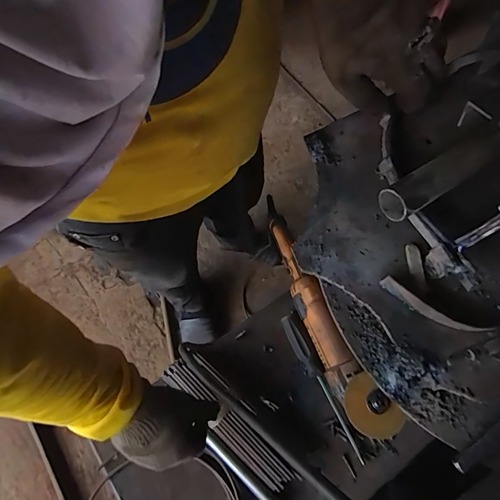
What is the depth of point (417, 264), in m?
0.35
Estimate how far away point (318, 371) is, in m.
0.59
